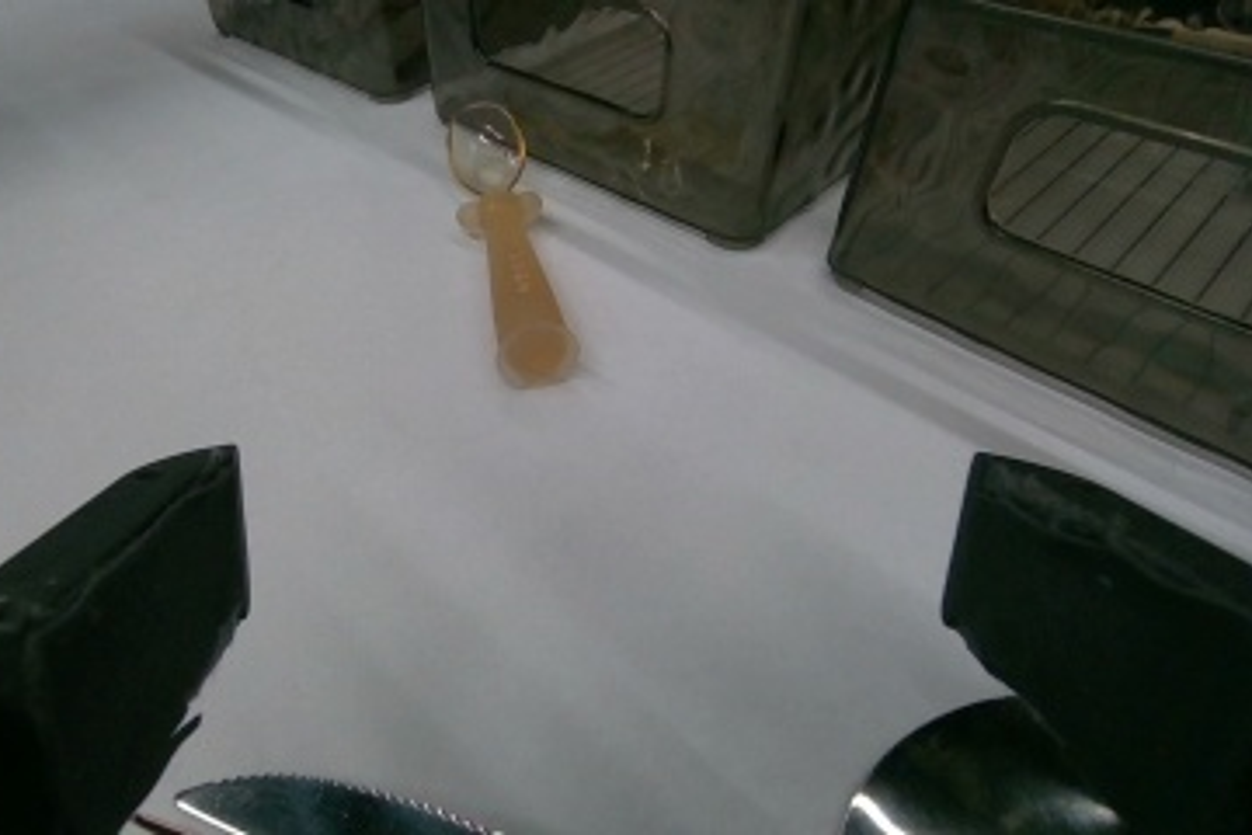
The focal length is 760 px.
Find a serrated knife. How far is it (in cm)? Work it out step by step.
Location: (286, 794)
Edge pixels: (179, 805), (432, 805)
Span in pixels = 432 − 179 = 253 px
Actual span ≈ 4.3 cm
Distance from the camera = focal length × actual span ÷ span in pixels = 760 × 4.3 ÷ 253 = 12.9 cm
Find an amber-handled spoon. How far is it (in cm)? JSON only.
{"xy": [485, 147], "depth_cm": 28.2}
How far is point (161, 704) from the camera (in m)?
0.067
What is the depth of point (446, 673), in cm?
14.4
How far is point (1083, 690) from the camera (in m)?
0.071
